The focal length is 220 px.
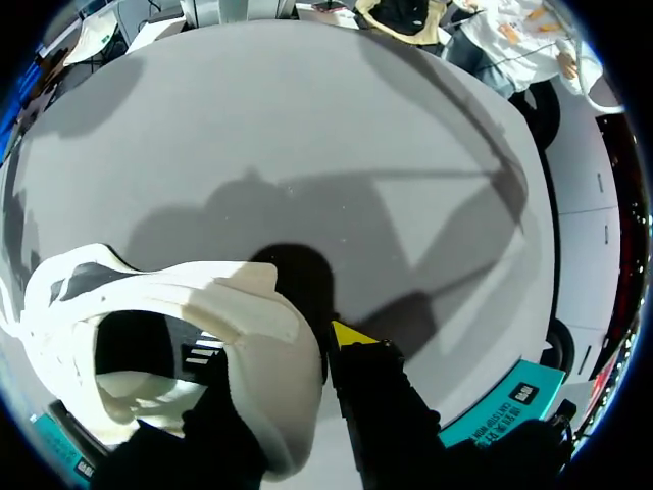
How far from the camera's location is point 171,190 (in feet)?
0.461

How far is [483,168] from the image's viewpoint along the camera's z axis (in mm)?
226

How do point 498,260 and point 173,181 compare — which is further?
point 498,260

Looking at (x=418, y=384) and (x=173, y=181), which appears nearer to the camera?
(x=173, y=181)

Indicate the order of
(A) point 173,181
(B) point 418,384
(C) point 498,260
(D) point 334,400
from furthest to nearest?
(C) point 498,260 > (B) point 418,384 > (D) point 334,400 > (A) point 173,181

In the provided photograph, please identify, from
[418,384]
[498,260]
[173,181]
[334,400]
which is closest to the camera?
[173,181]

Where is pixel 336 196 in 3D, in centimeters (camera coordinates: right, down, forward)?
(1.5, -3.8, 17.1)

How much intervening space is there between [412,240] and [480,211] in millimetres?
128

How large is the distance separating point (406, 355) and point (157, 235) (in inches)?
9.80

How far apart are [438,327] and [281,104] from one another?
26.9 centimetres

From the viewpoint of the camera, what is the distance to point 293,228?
0.162 m

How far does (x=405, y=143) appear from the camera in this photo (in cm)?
19.2

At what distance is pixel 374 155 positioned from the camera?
7.17 inches

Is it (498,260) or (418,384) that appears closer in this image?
(418,384)

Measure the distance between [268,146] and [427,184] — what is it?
0.513 ft

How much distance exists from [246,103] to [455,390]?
0.419 meters

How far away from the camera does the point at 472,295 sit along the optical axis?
207 mm

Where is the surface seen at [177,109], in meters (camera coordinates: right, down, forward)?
(-0.131, -0.125, 0.141)

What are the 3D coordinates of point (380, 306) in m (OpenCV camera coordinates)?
(0.054, 0.055, 0.176)

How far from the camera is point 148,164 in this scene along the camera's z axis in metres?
0.135

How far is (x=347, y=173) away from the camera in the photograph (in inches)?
6.88

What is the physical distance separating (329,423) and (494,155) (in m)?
0.429

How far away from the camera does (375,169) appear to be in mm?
181
